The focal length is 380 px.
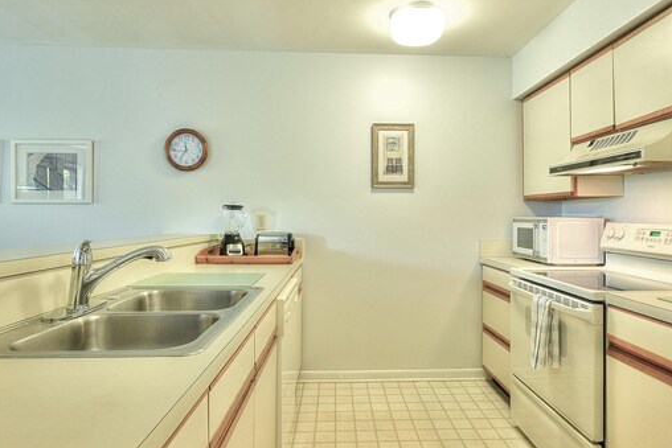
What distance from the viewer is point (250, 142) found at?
2.79 m

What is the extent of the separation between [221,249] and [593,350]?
2095 millimetres

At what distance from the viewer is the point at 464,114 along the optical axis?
2.78 metres

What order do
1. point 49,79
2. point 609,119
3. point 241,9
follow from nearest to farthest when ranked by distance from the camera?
point 609,119, point 241,9, point 49,79

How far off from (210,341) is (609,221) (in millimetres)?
2428

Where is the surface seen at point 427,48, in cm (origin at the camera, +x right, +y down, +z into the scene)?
(65, -124, 263)

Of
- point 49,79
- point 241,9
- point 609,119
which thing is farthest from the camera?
point 49,79

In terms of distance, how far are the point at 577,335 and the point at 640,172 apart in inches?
42.3

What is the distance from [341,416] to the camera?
2294mm

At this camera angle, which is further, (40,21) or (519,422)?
(40,21)

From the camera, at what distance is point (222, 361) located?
2.85 feet

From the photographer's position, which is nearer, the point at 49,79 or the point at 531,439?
the point at 531,439

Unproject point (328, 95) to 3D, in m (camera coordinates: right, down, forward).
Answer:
(-0.05, -0.93, 2.78)

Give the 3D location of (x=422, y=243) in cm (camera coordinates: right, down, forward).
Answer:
(64, 14, 280)

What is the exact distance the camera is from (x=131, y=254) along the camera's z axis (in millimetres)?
1307

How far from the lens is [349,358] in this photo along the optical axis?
2.80 m

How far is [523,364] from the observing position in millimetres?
1990

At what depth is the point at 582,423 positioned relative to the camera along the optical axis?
1.53m

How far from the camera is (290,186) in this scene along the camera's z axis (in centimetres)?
280

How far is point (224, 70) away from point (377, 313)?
208 cm

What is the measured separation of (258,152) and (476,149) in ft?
5.25

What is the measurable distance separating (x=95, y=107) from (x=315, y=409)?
8.32 ft
